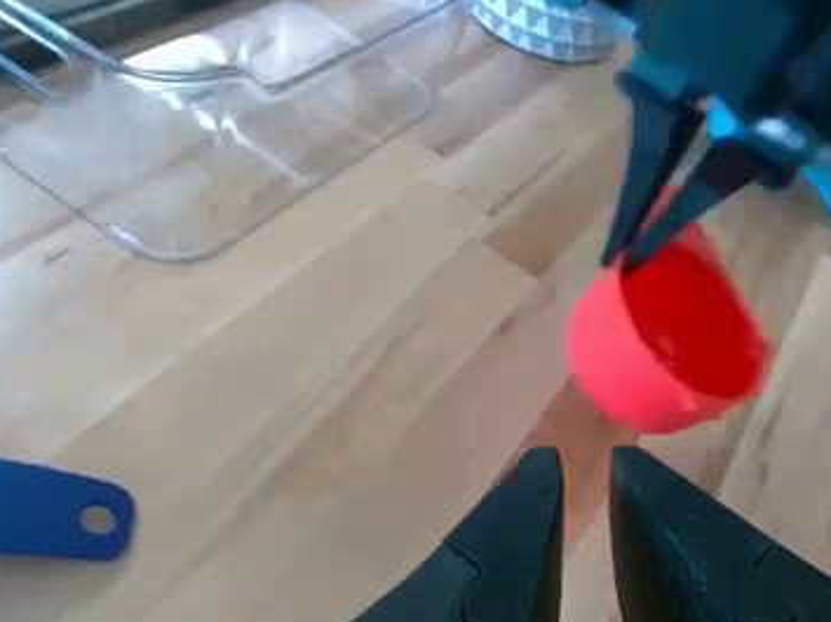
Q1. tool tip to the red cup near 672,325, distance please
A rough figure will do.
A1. 25 cm

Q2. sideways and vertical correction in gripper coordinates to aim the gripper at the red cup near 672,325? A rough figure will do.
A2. right by 6 cm, then down by 5 cm

